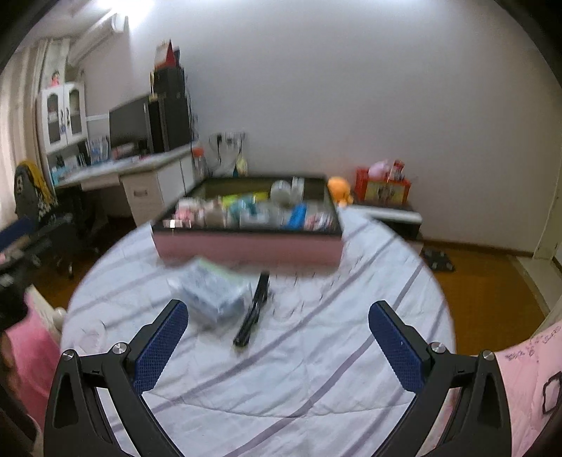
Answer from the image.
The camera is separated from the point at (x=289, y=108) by 46.3 inches.
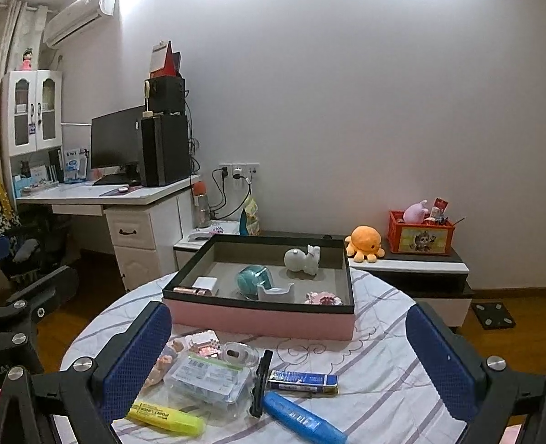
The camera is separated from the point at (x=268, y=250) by 22.7 inches.
